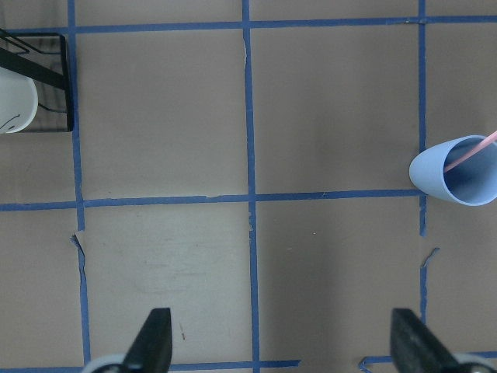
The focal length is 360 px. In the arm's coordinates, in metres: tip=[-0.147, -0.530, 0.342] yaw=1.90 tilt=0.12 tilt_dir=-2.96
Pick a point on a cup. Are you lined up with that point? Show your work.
Cup: at (470, 184)
Going straight down, the gripper lands at: (257, 230)
Gap right in the image ≈ 0.267 m
Gap up in the image ≈ 0.059 m
Image right, in the arm's axes = (cos(yaw), sin(yaw)) = (cos(1.90), sin(1.90)) = (-0.323, 0.946)
Image up, in the arm's axes = (-sin(yaw), cos(yaw)) = (-0.946, -0.323)
Move = gap right × image right + gap up × image up = 0.267 × (-0.323, 0.946) + 0.059 × (-0.946, -0.323) = (-0.142, 0.234) m
Goal = tip + move = (-0.147, -0.530) + (-0.142, 0.234) = (-0.289, -0.296) m
Distance to move = √((-0.142)² + 0.234²) = 0.274 m
Lined up (within 0.02 m)? 0.274 ≥ 0.02, so no
